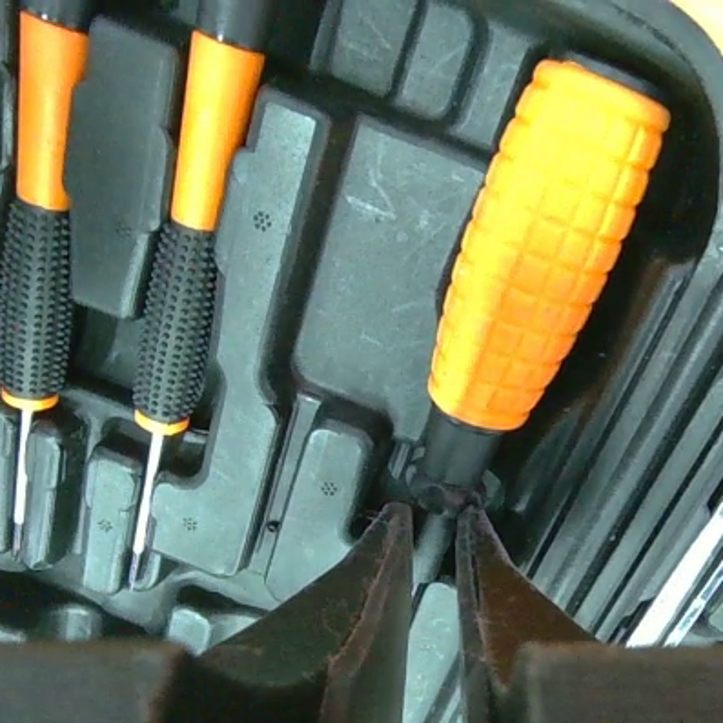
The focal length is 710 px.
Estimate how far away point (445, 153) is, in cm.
12.3
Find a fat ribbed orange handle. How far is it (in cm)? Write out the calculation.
Position in the image: (545, 255)
Edge pixels: (463, 421), (609, 81)
Span in pixels = sqrt((609 - 463)^2 + (421 - 81)^2) = 370 px
True span: about 6.0 cm
Depth = focal length * true span / span in pixels = 710 * 6.0 / 370 = 11.5 cm
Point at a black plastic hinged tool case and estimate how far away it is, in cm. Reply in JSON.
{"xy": [354, 201], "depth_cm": 12.8}
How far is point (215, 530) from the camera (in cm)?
15.5
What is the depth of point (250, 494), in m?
0.149
